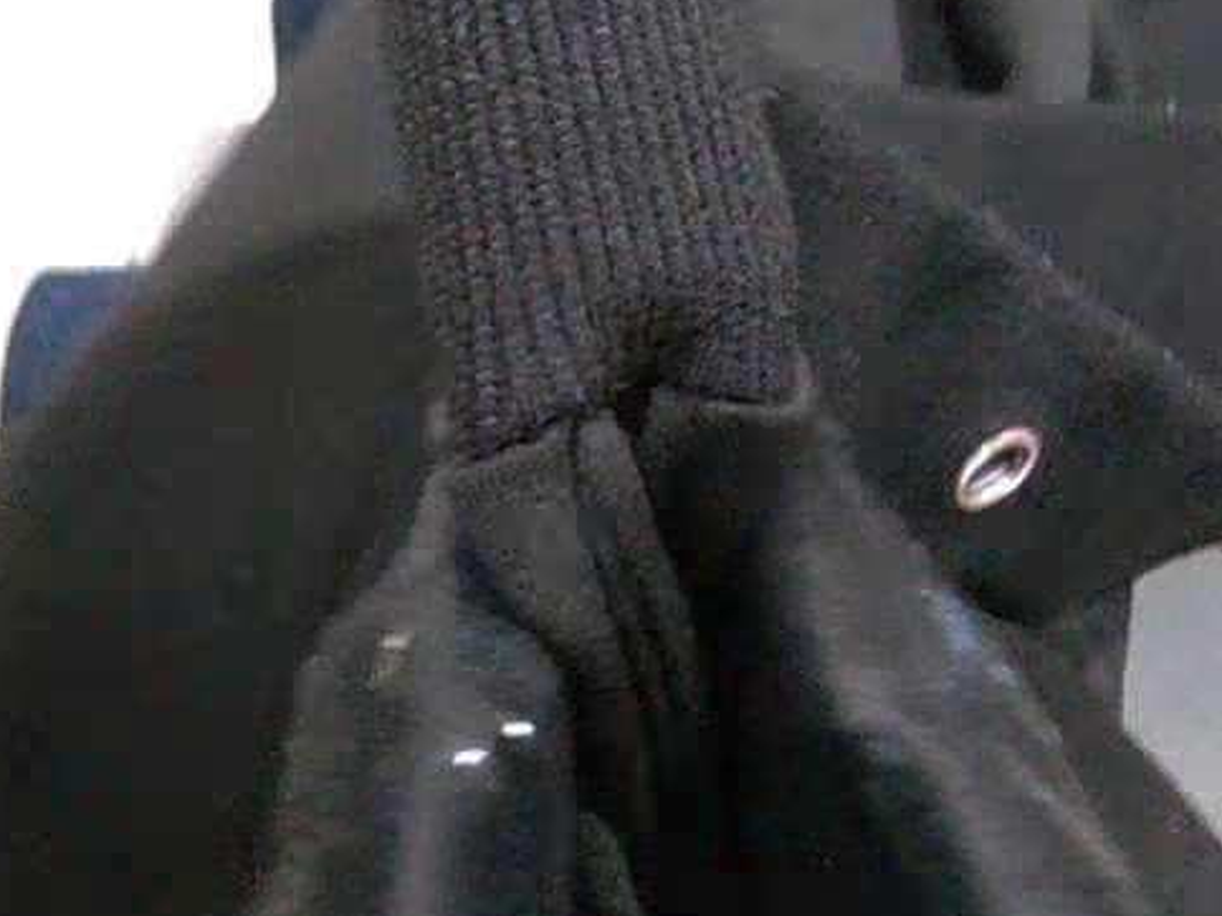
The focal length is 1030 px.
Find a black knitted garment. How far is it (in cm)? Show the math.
Position in the image: (600, 218)
Edges: (399, 104), (738, 48)
Size in the image = sqrt((738 - 399)^2 + (104 - 48)^2) = 344 px
Actual size: about 2.4 cm
Depth = focal length * actual size / size in the image = 1030 * 2.4 / 344 = 7.2 cm
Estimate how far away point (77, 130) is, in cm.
75.2
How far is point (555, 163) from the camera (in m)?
0.069
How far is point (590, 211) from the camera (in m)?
0.069
